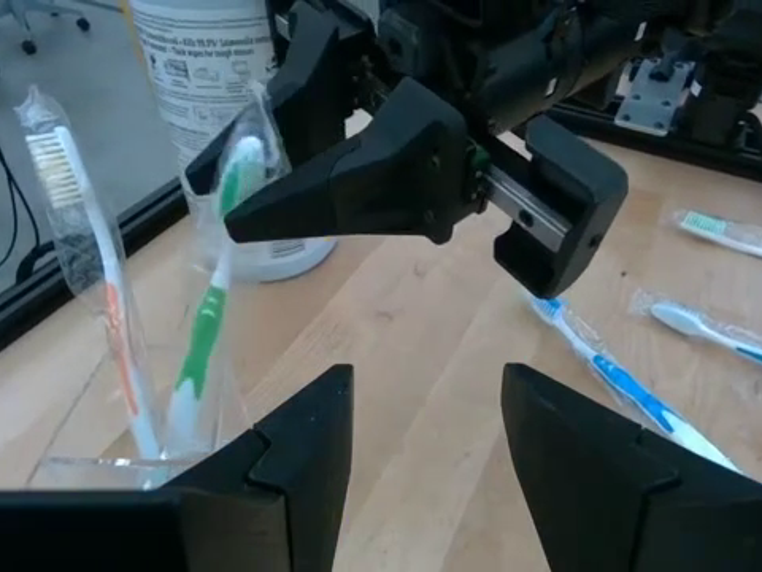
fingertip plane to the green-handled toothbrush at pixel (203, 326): 10.1 centimeters
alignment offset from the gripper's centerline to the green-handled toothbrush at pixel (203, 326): left: 8.4 centimeters, down: 3.2 centimeters
